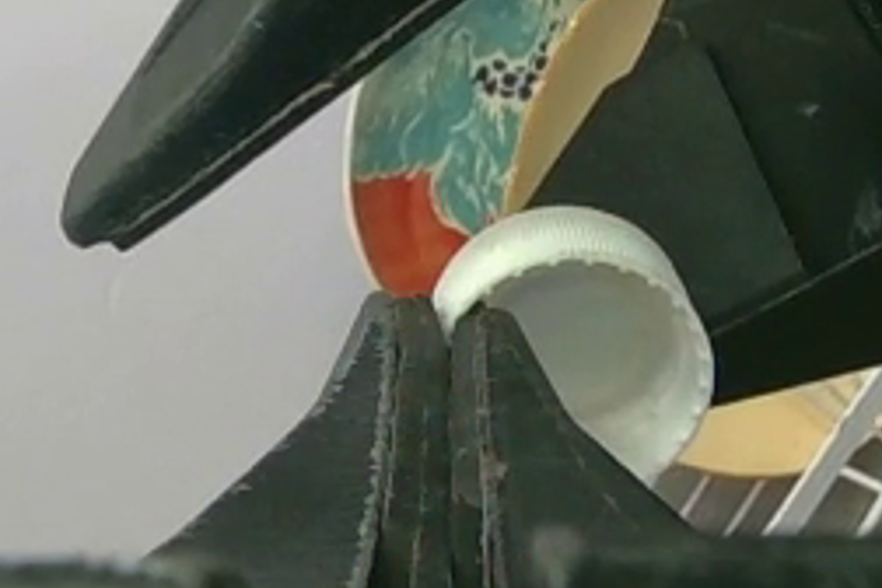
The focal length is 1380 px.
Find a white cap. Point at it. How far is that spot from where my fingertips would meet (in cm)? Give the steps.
Where the fingertips would meet: pixel (448, 334), depth ≈ 14.9 cm
White cap: pixel (621, 341), depth ≈ 14.8 cm
Ahead = object depth - fingertip depth = 14.8 - 14.9 = -0.1 cm
Right of the fingertips ≈ 1.9 cm
Down from the fingertips ≈ 0.1 cm
Distance = √(ahead² + right² + down²) = √((-0.1)² + 1.9² + 0.1²) = 1.9 cm
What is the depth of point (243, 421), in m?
0.68
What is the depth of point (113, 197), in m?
0.14
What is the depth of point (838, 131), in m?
0.17
